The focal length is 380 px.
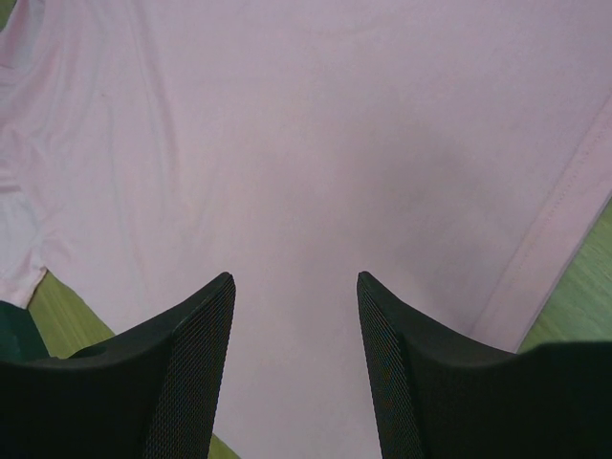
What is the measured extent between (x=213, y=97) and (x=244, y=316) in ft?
0.551

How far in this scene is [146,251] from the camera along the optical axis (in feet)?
1.060

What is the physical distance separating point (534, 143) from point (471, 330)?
0.108 m

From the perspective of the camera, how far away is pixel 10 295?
0.417 metres

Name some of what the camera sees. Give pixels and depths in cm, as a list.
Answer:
- pink cloth [306,172]: 25.7 cm

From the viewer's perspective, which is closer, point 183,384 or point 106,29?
point 183,384

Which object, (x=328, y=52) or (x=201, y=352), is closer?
(x=201, y=352)

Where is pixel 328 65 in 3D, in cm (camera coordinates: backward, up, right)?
(-25.0, 11.1, 1.4)

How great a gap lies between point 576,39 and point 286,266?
209 millimetres

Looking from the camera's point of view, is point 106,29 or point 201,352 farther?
point 106,29

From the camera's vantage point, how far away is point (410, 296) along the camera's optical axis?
22.9 cm

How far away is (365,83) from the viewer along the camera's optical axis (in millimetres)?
239

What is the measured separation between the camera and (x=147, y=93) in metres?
0.315

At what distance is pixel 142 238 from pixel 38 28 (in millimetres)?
264

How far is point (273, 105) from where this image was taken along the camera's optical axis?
26.8cm

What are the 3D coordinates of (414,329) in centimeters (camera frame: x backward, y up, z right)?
(-8.9, -2.3, 2.5)

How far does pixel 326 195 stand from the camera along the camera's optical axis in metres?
0.251

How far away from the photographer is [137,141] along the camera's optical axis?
32.6 centimetres
